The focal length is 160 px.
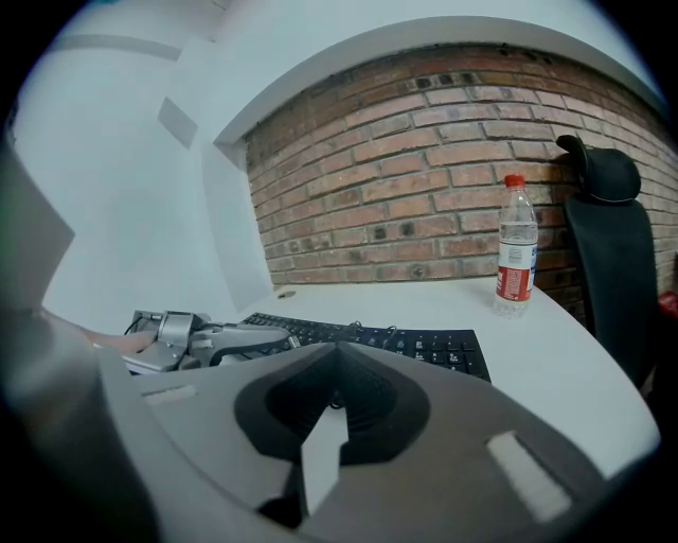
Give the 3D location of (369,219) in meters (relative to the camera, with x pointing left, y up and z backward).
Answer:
(-0.089, 0.150, -0.463)

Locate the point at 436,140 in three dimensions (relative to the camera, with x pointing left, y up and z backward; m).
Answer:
(-0.259, 0.341, -0.319)

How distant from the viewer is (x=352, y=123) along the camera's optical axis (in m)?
0.40

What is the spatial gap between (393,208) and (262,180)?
21.95 inches

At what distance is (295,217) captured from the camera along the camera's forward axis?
0.58 m

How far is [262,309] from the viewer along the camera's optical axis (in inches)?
19.29

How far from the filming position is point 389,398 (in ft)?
0.20

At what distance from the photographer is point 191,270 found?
47.1 centimetres

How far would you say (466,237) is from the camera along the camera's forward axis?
1.177ft

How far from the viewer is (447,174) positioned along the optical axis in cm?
33.6

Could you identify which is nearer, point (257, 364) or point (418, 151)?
point (257, 364)

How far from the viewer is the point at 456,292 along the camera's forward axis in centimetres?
33.9

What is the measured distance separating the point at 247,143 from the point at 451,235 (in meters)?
0.92

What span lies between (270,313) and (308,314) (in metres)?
0.14

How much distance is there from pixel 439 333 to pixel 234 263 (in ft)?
2.34

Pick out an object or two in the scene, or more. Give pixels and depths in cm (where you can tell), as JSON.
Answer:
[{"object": "keyboard", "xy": [425, 343], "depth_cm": 19.5}, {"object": "thin dark cable", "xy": [392, 329]}]

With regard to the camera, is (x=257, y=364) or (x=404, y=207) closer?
(x=257, y=364)

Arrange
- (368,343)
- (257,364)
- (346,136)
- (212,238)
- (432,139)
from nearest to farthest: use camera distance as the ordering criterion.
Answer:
1. (257,364)
2. (368,343)
3. (432,139)
4. (346,136)
5. (212,238)
